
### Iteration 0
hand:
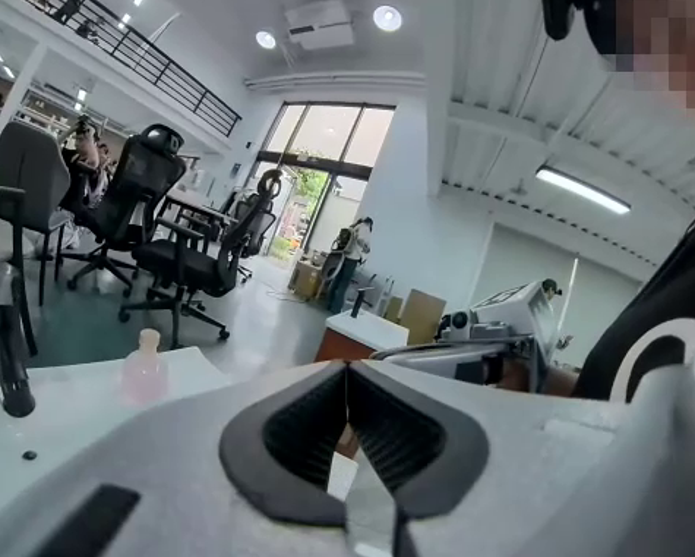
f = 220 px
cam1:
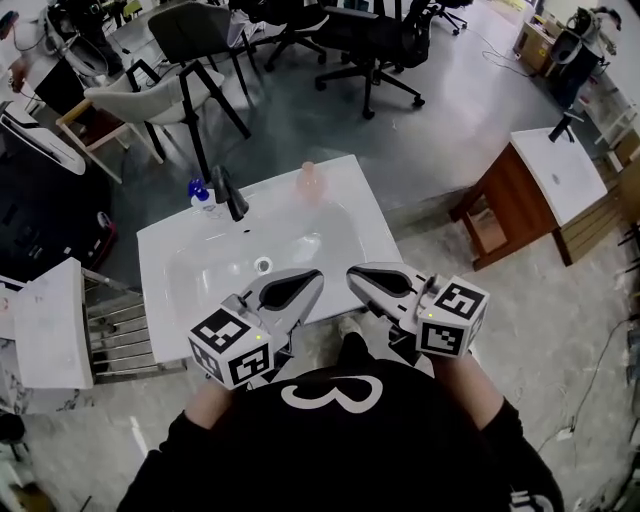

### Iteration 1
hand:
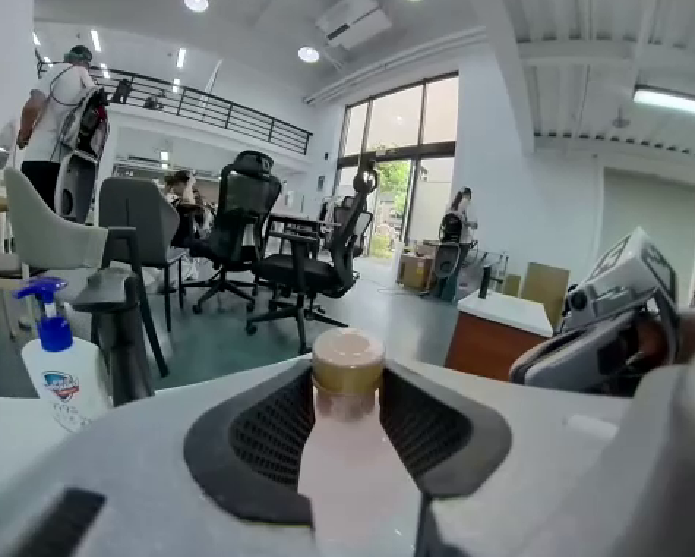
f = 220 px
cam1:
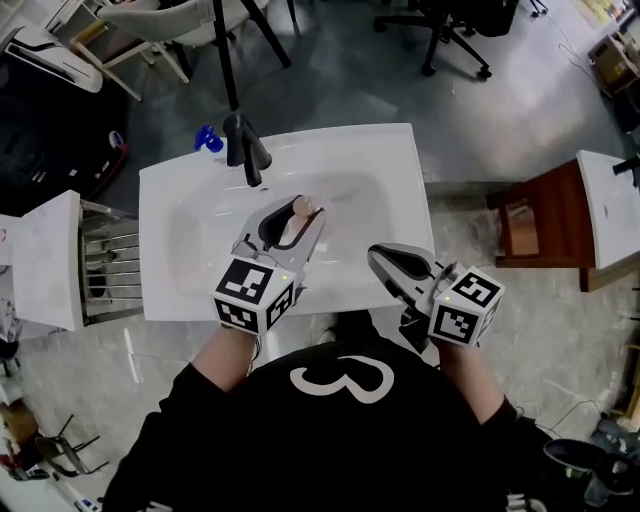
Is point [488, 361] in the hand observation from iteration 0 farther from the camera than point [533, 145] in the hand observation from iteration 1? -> No
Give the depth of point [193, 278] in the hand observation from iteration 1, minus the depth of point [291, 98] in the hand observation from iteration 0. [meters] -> -2.94 m
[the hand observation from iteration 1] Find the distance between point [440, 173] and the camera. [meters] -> 3.96 m
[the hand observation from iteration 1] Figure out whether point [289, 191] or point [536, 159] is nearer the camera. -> Point [536, 159]
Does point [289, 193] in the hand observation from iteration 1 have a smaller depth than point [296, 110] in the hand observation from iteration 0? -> No
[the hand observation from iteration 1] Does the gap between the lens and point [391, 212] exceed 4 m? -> Yes
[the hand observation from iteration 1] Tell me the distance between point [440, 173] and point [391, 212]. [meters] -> 1.46 m
